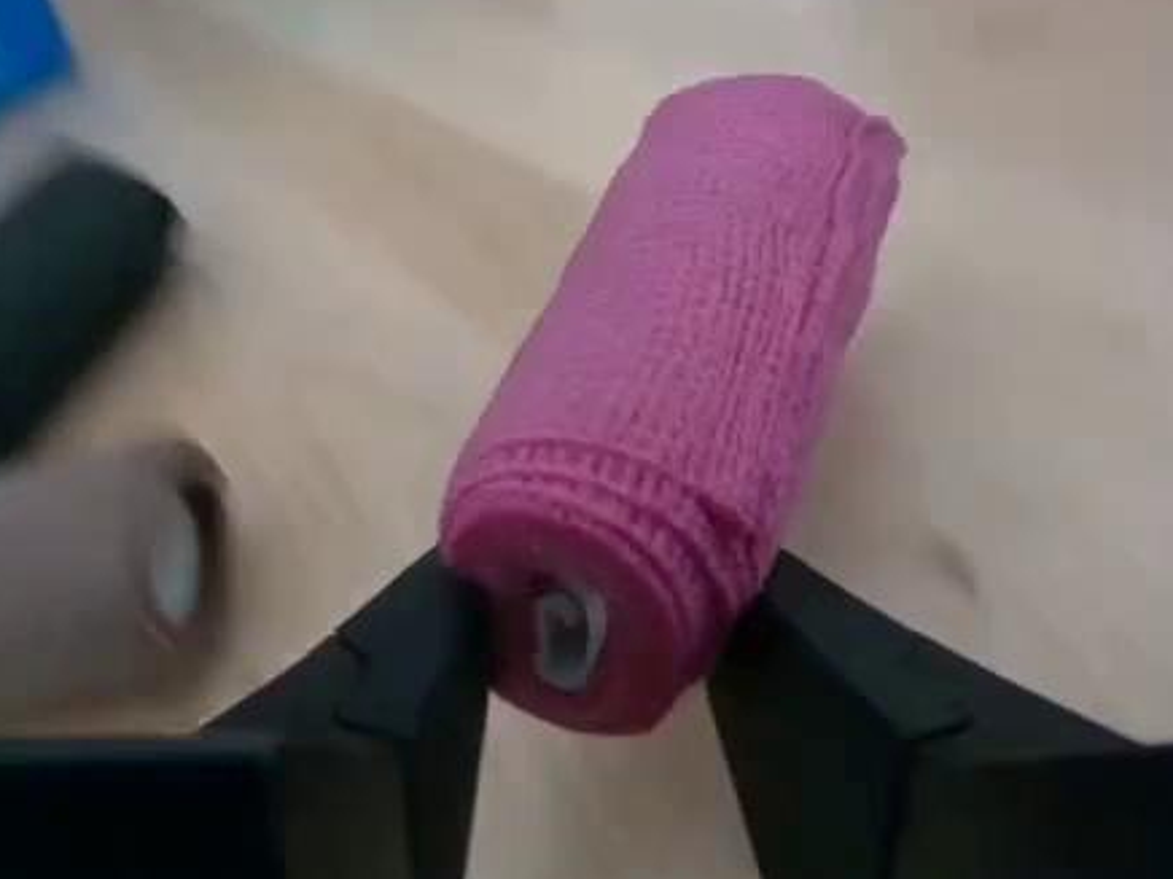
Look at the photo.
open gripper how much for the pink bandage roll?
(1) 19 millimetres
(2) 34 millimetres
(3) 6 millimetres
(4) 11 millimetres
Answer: (2)
